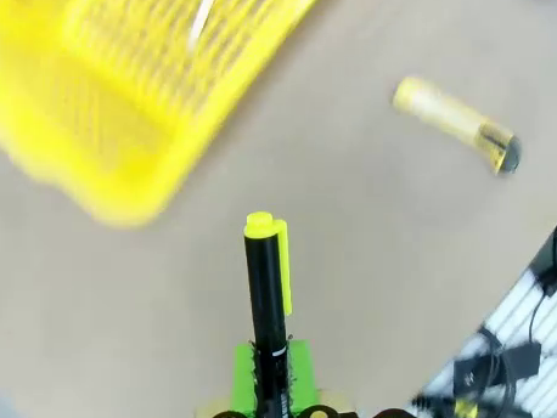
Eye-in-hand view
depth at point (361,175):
413 millimeters
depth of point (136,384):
456 millimeters
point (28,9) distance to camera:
325 millimeters
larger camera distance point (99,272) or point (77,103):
point (99,272)
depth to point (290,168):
413 millimeters
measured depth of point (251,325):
439 millimeters
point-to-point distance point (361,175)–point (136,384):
337 millimeters
